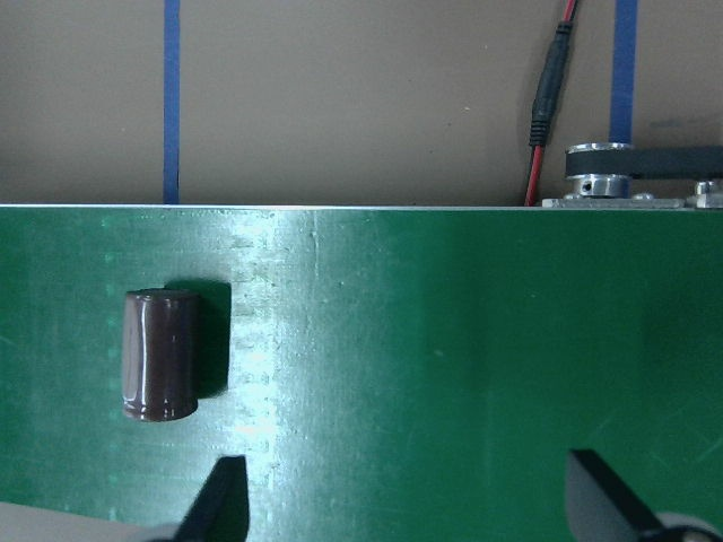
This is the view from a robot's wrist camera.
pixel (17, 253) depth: 0.254 m
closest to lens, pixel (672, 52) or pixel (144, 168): pixel (672, 52)
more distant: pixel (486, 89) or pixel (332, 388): pixel (486, 89)
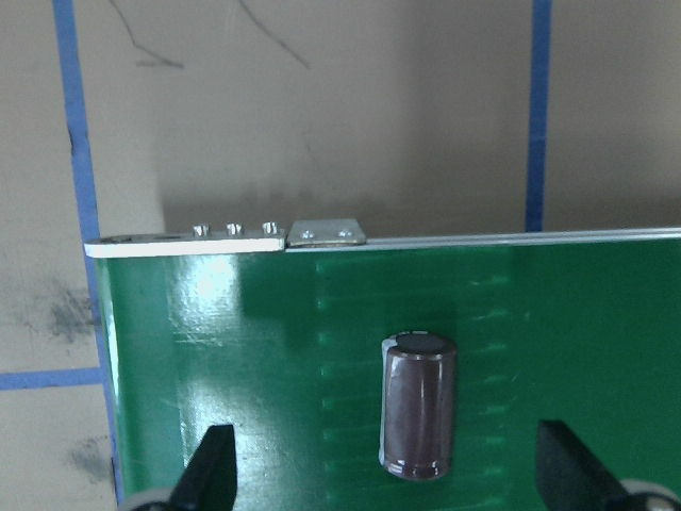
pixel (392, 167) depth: 0.265 m
